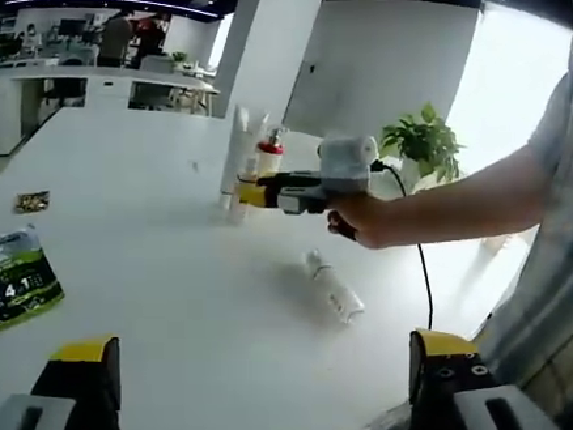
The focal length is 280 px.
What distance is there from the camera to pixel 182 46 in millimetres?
4979

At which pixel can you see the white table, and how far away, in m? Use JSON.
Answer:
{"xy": [157, 313], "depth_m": 0.249}

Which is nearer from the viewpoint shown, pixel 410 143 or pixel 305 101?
pixel 410 143

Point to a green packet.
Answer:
(12, 280)

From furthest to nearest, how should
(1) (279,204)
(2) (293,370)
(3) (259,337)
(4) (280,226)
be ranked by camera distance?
1. (4) (280,226)
2. (1) (279,204)
3. (3) (259,337)
4. (2) (293,370)

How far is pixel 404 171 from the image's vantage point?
3.489 ft

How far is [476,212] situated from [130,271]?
40.4 centimetres

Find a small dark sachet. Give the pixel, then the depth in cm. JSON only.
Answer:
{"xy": [30, 201], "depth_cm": 29.3}

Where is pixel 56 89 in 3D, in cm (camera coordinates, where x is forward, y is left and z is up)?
(201.9, 249.4, 140.4)

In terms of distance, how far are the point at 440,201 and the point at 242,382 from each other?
283mm

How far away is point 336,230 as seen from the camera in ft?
1.361

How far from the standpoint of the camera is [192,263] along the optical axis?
332 mm

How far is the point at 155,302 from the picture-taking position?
0.848 ft

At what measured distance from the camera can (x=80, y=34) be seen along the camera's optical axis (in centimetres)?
327.4

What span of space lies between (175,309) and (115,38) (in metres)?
4.531

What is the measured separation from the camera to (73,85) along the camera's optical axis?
2.087m

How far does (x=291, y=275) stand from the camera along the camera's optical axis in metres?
0.380

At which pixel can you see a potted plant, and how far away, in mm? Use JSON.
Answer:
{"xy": [425, 139], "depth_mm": 981}

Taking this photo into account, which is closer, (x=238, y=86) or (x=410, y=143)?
(x=410, y=143)

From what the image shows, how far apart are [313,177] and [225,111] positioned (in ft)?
8.502

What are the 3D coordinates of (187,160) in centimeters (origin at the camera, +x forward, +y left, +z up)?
(61.7, 23.2, 13.1)
